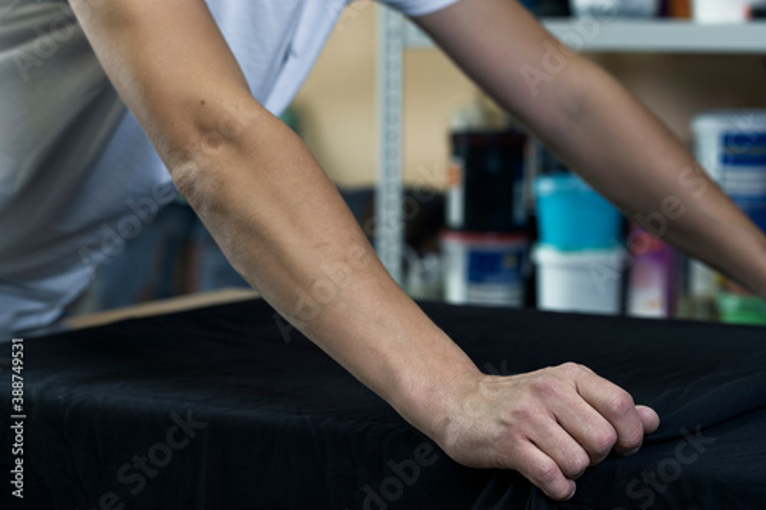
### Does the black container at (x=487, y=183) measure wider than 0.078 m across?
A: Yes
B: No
A

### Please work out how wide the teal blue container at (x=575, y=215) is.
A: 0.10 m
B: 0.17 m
B

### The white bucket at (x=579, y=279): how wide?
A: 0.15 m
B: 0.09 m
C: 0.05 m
A

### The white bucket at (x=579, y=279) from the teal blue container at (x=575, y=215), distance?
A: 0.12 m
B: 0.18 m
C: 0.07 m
A

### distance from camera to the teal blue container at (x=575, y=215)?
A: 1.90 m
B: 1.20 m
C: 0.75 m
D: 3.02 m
D

